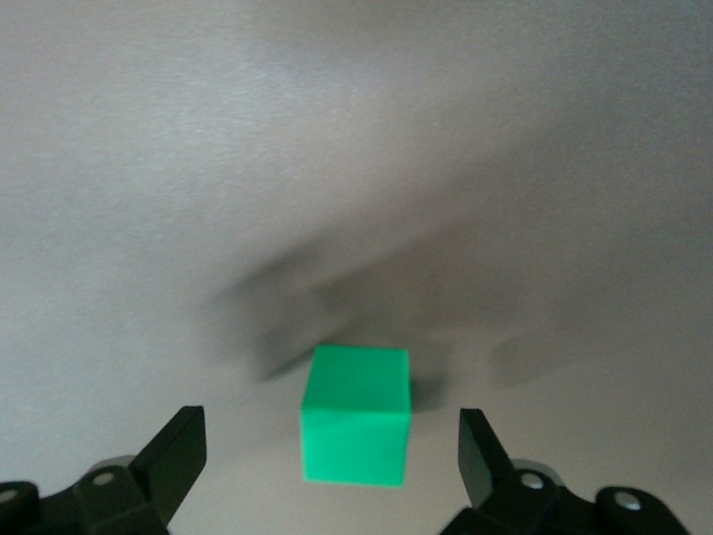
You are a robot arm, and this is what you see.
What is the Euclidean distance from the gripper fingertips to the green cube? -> 3.4 centimetres.
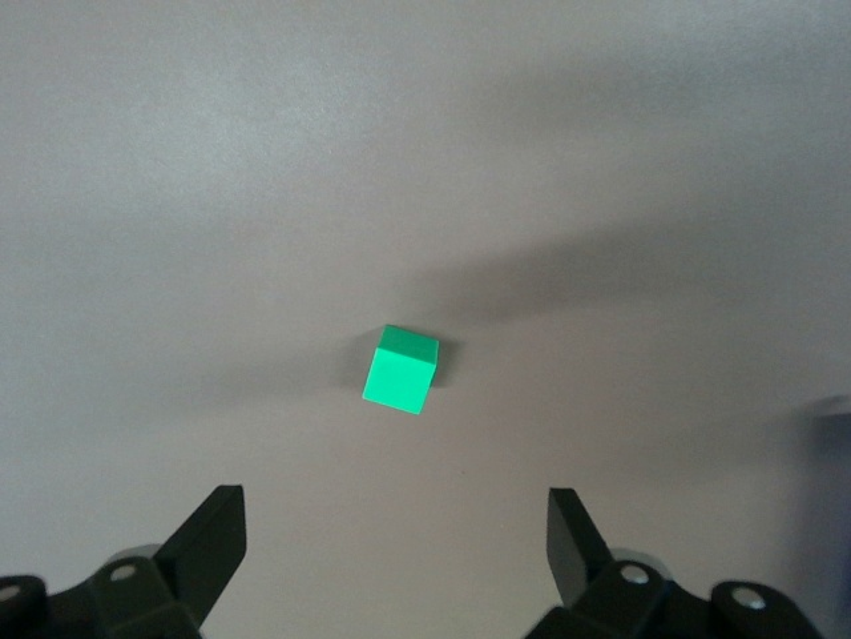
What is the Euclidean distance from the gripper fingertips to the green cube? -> 12.4 centimetres.
